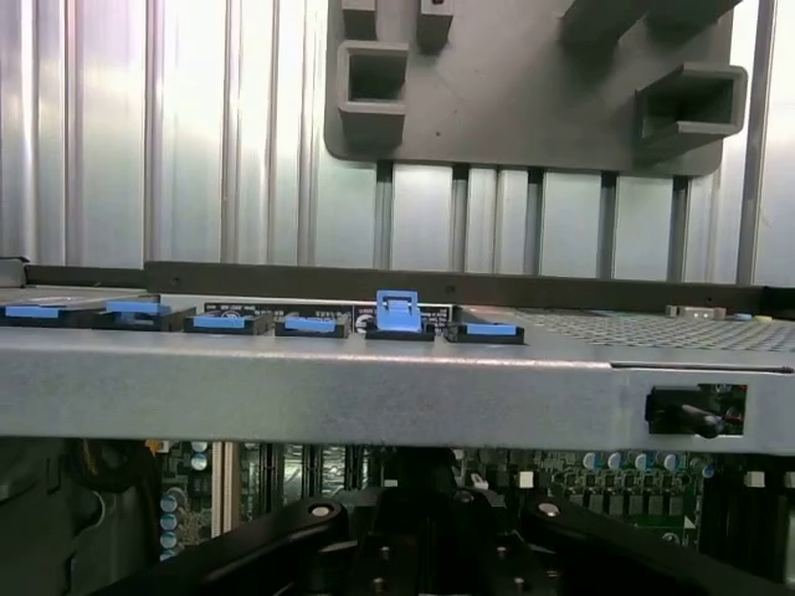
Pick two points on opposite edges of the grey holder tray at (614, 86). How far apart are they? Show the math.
True span: about 19.1 cm
Edges: (327, 88), (745, 88)
Apparent span = 745 - 327 = 418 px
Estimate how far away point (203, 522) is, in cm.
23.9
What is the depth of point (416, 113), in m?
0.247
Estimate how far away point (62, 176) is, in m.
0.242
